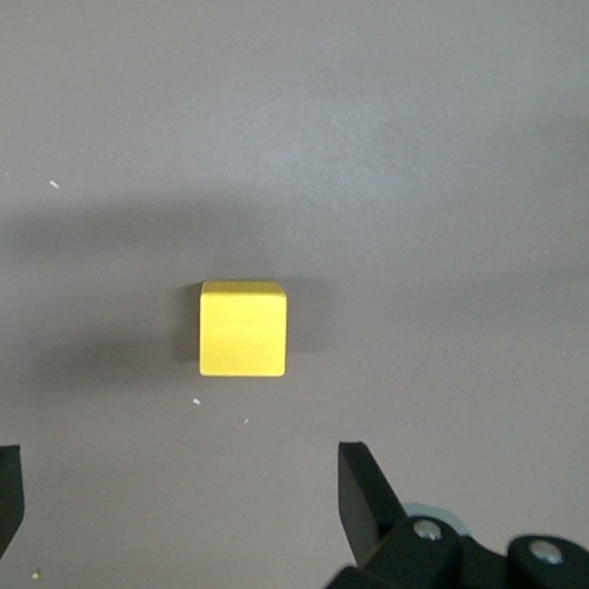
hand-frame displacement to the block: 1 in to the right; 0 in up; 6 in forward
